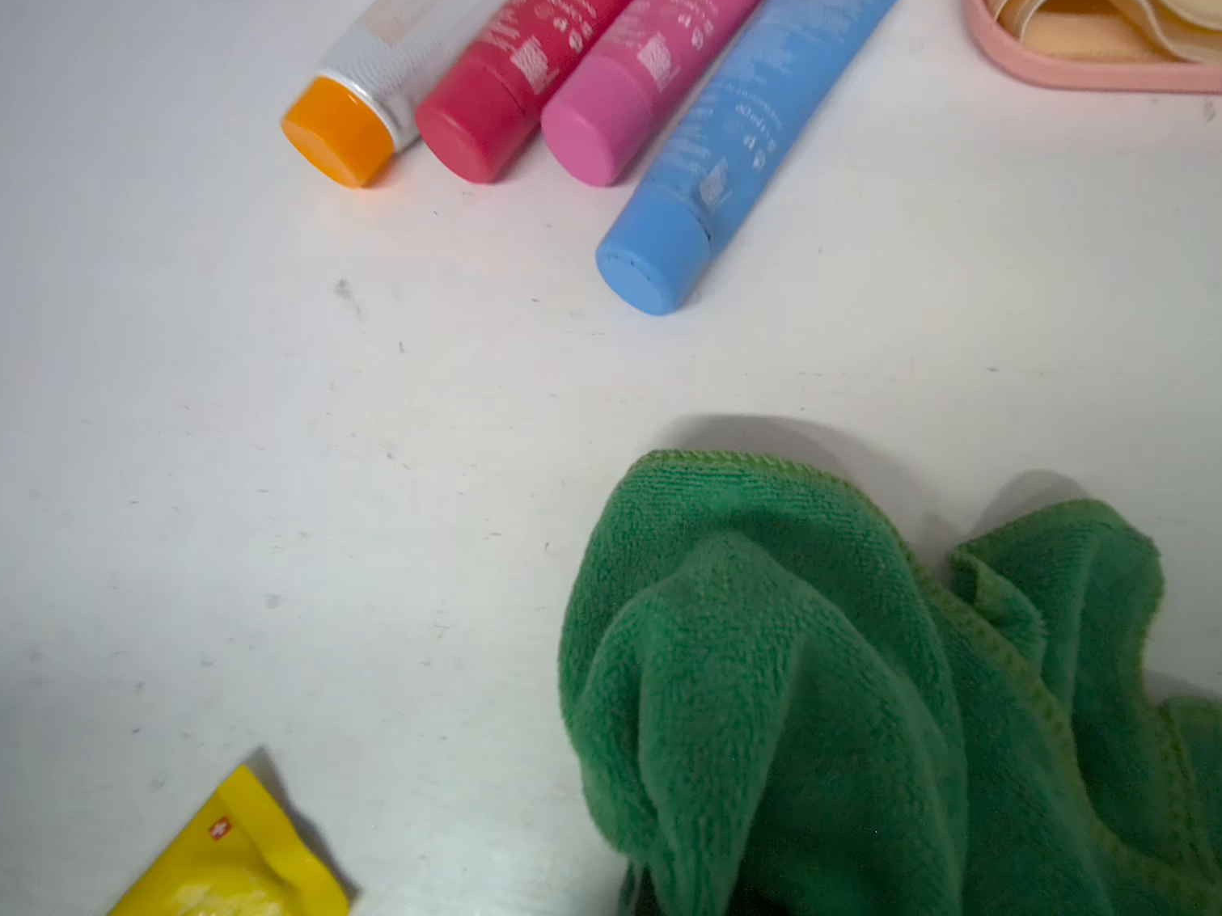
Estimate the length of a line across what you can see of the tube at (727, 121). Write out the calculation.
True span ≈ 3.1 cm
Opposite edges: (696, 100), (781, 159)
Span in pixels = √((781 - 696)² + (159 - 100)²) = 103 px
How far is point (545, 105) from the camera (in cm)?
16.6
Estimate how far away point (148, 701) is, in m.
0.147
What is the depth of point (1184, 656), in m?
0.137
